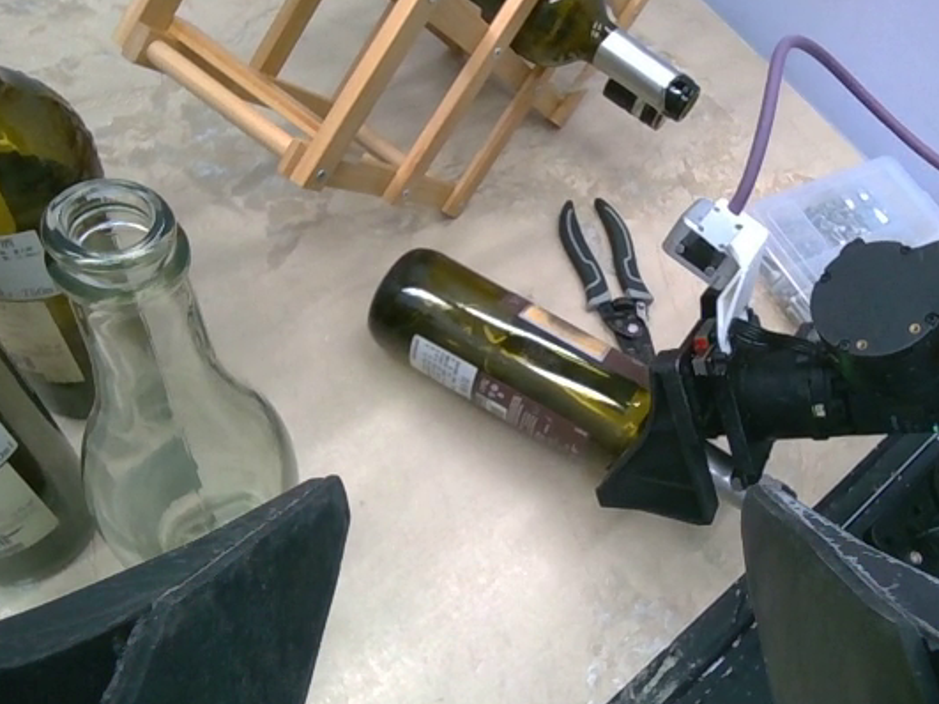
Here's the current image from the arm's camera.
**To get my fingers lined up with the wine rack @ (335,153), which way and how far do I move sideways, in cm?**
Maybe 12 cm to the left.

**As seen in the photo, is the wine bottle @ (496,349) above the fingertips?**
Yes.

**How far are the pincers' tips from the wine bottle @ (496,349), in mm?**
It measures 323 mm.

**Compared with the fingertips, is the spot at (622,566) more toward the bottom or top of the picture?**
The spot at (622,566) is closer to the bottom edge than the fingertips.

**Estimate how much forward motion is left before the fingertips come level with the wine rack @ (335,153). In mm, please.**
About 258 mm.

